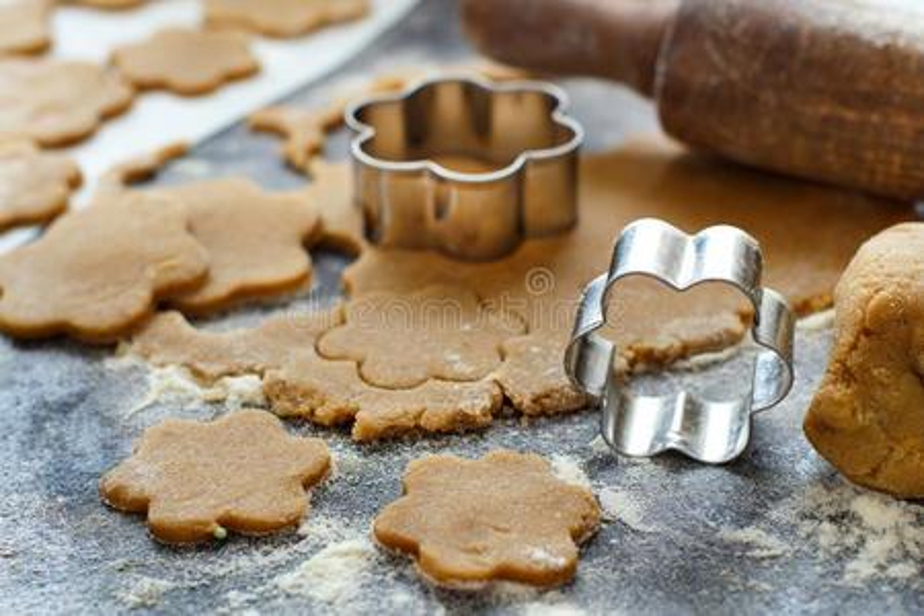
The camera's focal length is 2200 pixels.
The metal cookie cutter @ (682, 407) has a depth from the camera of 0.598 metres.
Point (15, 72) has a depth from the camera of 0.785 metres.
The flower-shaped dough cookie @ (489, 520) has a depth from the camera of 0.551 metres.
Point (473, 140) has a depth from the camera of 0.723 metres.
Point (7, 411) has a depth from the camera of 0.607 metres.
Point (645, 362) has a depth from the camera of 0.617 metres.
